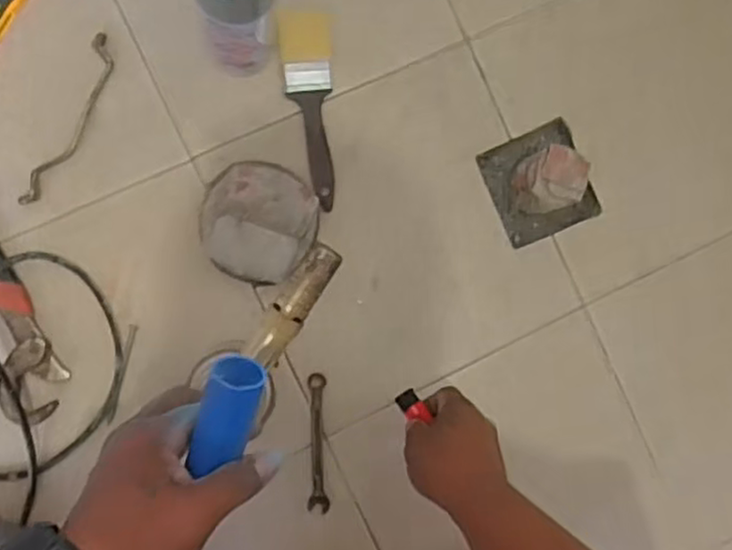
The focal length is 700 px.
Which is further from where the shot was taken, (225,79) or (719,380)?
(719,380)

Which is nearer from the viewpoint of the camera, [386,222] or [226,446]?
[226,446]

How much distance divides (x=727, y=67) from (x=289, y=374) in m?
0.575

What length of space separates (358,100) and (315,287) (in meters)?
0.308

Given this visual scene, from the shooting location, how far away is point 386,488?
2.303 feet

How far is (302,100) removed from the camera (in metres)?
0.681

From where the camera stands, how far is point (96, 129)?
653 millimetres

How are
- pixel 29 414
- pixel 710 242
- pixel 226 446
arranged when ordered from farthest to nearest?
pixel 710 242 → pixel 29 414 → pixel 226 446

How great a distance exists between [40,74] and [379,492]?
20.26 inches

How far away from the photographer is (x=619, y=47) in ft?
2.481

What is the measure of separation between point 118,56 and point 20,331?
27.1cm

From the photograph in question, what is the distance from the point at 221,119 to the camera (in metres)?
0.674

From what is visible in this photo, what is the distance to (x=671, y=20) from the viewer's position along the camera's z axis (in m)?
0.758

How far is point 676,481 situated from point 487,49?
1.645ft

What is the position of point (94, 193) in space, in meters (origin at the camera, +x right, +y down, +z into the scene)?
(-0.255, -0.077, 0.655)

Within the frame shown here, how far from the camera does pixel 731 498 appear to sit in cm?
75.8

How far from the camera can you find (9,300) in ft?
2.059

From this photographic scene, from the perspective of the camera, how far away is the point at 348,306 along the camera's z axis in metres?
0.699

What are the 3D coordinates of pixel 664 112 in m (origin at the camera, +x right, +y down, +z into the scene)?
(0.325, -0.176, 0.757)

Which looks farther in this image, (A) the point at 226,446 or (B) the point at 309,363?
(B) the point at 309,363

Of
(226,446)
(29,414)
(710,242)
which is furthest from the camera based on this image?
(710,242)

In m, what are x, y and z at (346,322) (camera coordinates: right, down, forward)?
(-0.019, 0.048, 0.699)
